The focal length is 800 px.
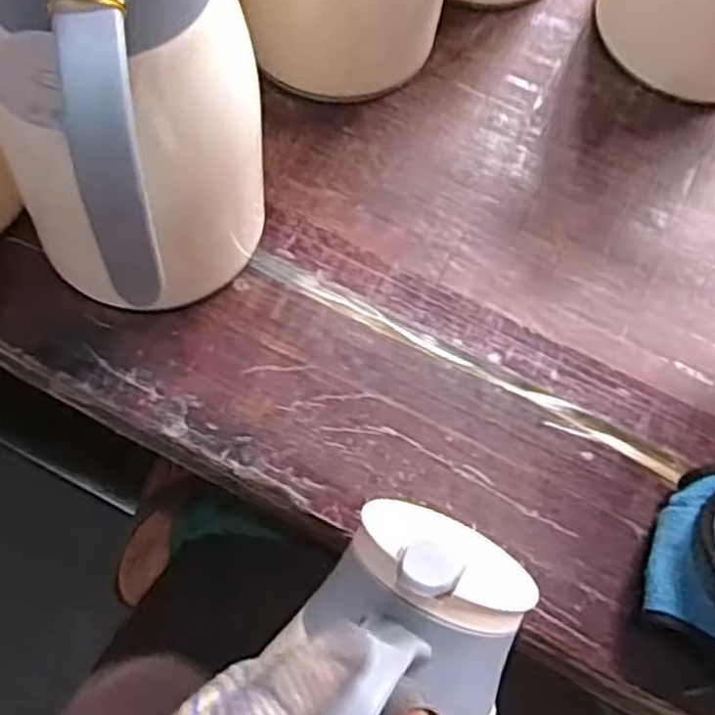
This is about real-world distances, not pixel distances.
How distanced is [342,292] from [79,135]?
237 mm

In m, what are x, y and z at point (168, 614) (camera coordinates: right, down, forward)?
(-0.135, 0.183, 0.556)

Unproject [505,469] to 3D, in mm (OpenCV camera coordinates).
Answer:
(82, 64, 467)

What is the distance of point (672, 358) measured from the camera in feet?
1.68

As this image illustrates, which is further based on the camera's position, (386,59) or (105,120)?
(386,59)

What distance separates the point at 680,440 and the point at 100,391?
1.119 feet

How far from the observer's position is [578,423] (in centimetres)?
48.7

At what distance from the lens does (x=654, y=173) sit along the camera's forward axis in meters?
0.57

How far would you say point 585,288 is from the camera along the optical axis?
1.723 ft

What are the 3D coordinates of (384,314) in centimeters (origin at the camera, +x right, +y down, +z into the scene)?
(1.5, -2.6, 49.5)

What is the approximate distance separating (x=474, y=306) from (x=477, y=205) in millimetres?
73

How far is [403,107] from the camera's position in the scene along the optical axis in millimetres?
560

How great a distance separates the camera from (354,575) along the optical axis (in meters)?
0.36

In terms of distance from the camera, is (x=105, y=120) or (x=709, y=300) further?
(x=709, y=300)

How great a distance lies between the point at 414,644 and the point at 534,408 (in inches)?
7.65

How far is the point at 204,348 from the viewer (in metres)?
0.47

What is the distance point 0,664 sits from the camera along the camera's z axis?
3.152ft

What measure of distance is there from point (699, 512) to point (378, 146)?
11.68 inches

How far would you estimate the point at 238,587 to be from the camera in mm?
584

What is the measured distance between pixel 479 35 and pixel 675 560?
1.240 ft
